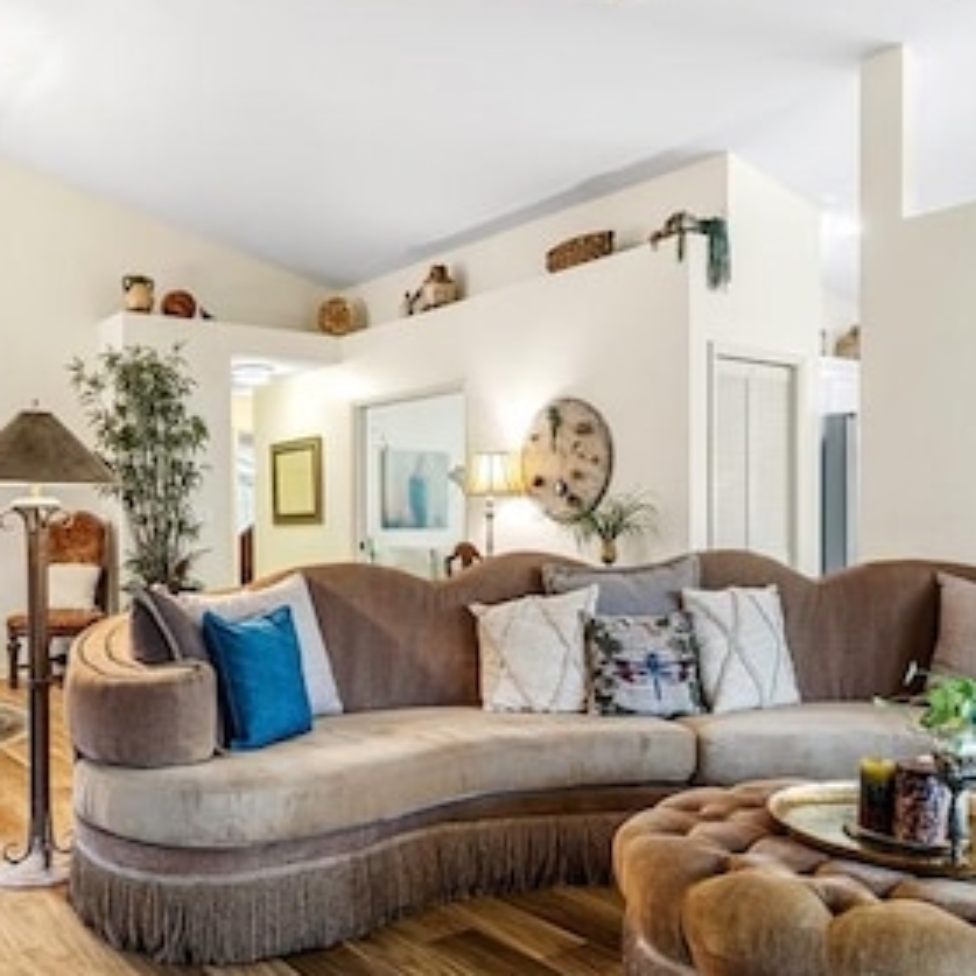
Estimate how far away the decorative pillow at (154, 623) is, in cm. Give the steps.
Opposite edges: (153, 590), (158, 666)
Real size ≈ 22.4 cm
Size in the image = sqrt((158 - 153)^2 + (666 - 590)^2) = 76 px
Focal length ≈ 1000 px
Distance = focal length * real size / size in the image = 1000 * 22.4 / 76 = 294.7 cm
